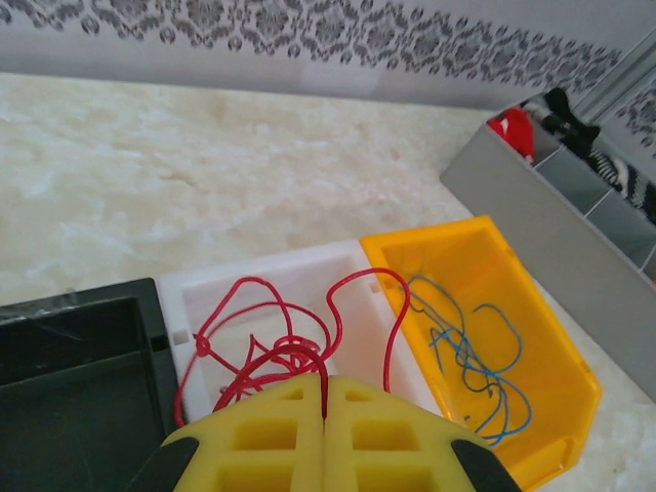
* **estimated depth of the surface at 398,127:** 46.1 cm.
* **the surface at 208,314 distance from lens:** 21.7 cm.
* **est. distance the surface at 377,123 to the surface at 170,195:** 24.8 cm.
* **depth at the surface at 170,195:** 31.8 cm.
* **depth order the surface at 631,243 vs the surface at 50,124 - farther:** The surface at 631,243.
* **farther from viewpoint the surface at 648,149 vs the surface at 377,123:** The surface at 648,149.
